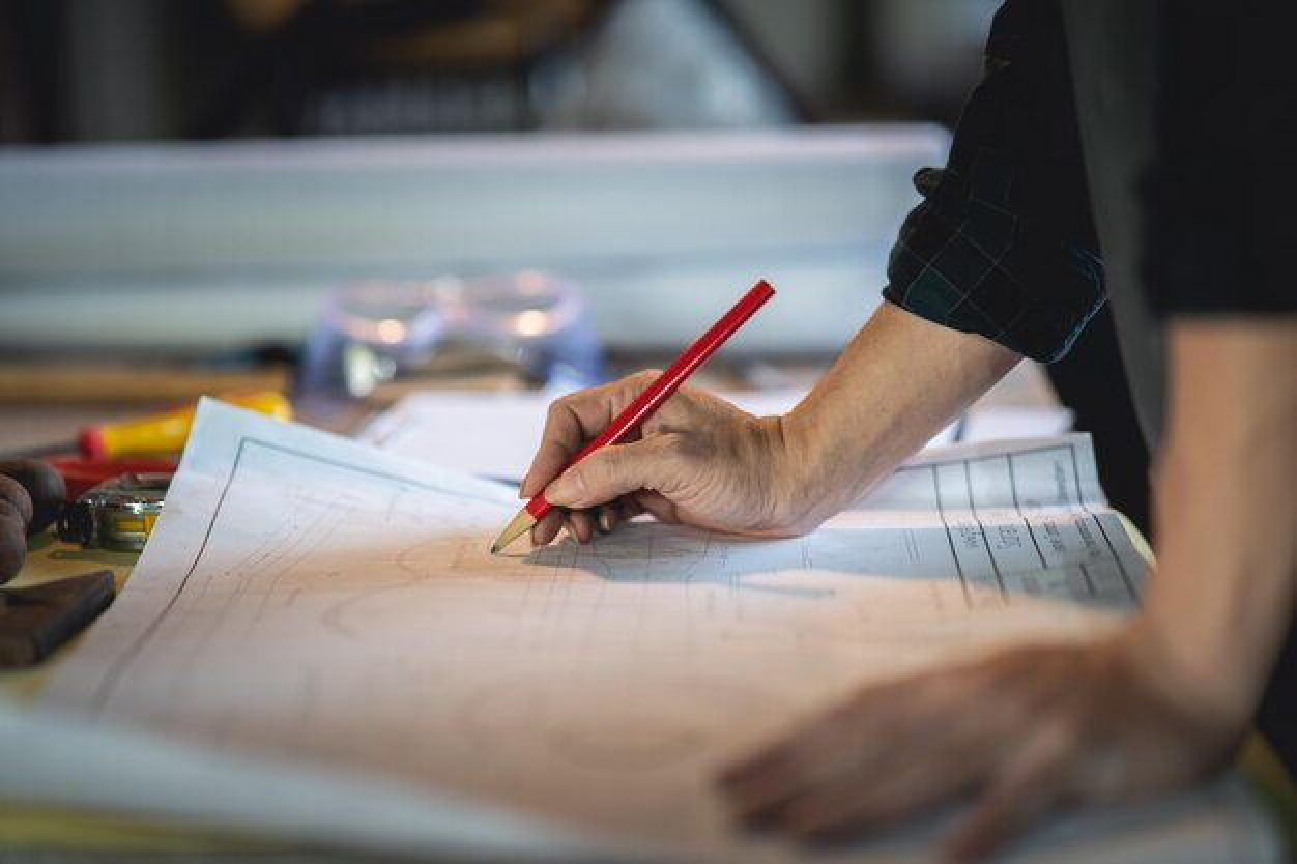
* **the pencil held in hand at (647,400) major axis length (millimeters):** 170
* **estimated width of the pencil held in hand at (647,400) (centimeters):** 0.9
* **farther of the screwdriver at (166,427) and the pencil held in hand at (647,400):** screwdriver
